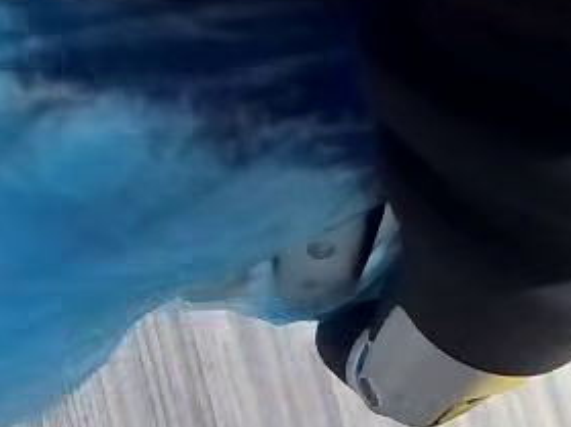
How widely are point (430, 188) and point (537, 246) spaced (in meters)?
0.02

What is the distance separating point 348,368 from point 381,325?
0.03 meters

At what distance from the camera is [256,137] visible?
0.07 m

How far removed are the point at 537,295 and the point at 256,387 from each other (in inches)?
25.80

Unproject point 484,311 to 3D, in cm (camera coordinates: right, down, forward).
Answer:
(2.6, 1.3, 7.9)

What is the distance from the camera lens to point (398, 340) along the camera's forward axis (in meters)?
0.09

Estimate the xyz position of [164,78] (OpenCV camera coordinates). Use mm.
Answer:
(-12, -13, 66)

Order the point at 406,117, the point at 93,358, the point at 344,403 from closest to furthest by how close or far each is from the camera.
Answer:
the point at 406,117 → the point at 93,358 → the point at 344,403

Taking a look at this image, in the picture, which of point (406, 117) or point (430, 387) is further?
point (430, 387)

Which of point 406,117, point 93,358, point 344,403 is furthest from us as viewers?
point 344,403

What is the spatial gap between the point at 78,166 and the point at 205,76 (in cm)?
1.6

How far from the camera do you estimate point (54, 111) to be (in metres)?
0.07

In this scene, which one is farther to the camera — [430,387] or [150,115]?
[430,387]

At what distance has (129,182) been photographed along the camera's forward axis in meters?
0.07

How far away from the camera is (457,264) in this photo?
7.4cm

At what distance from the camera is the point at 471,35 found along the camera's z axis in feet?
0.19

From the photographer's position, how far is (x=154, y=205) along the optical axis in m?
0.07

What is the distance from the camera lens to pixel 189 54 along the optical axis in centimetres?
6.6

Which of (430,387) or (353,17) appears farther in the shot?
(430,387)

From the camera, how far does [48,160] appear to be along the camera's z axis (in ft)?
0.22

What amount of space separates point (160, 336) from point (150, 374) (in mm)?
43

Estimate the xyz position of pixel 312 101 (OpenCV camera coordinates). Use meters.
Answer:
(0.003, -0.012, 0.068)
